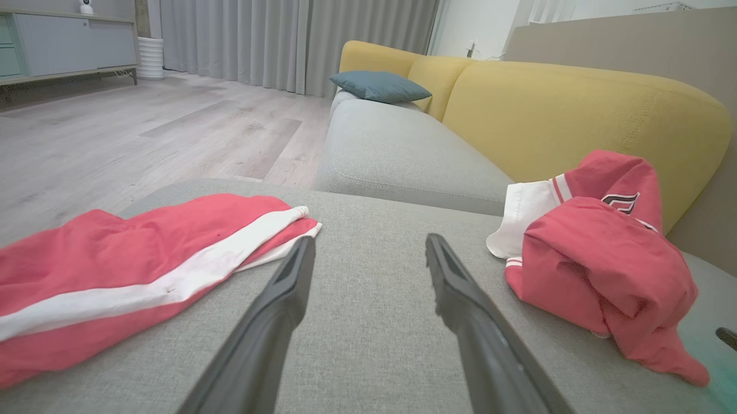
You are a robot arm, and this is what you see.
Looking at this photo, what's the depth of the shorts @ column 132, row 270?
0.22 m from the camera.

Please tell me the depth of the blue pillow @ column 380, row 85 as seen from the camera.
It's about 1.62 m away.

From this vantage point, how far off is pixel column 566, row 295?
Its depth is about 0.25 m.

Find the depth of pixel column 476, row 22.
Pixel column 476, row 22 sits about 2.07 m away.

Assess if pixel column 205, row 85 is at a larger distance from the camera than the garment @ column 599, row 270. True or false?
true

Say the depth of pixel column 451, row 20.
2.63 m.

